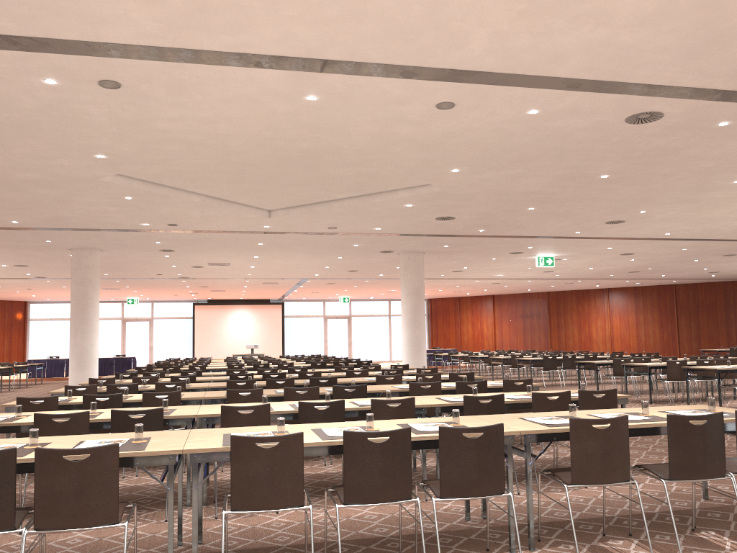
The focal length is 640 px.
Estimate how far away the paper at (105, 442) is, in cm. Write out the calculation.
Edges: (73, 448), (130, 439)
Physical size ~ 38.3 cm
Apparent size = sqrt((130 - 73)**2 + (448 - 439)**2) = 58 px
Distance from the camera = focal length * physical size / apparent size = 640 * 38.3 / 58 = 422.6 cm
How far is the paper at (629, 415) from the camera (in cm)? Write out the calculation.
Edges: (594, 414), (648, 419)
Physical size ~ 43.7 cm
Apparent size = sqrt((648 - 594)**2 + (419 - 414)**2) = 54 px
Distance from the camera = focal length * physical size / apparent size = 640 * 43.7 / 54 = 517.9 cm
